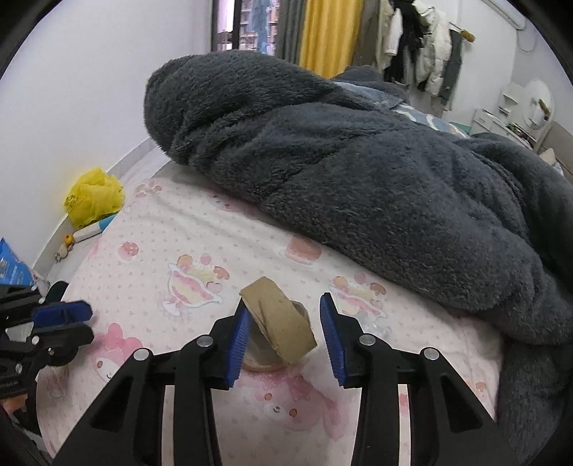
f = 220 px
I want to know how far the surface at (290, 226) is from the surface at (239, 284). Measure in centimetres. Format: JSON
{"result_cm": 7.7}
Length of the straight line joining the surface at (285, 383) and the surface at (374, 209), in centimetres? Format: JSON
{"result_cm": 14.2}
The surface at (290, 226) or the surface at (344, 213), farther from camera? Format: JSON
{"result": "surface at (290, 226)"}
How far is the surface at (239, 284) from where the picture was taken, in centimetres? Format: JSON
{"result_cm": 17.5}
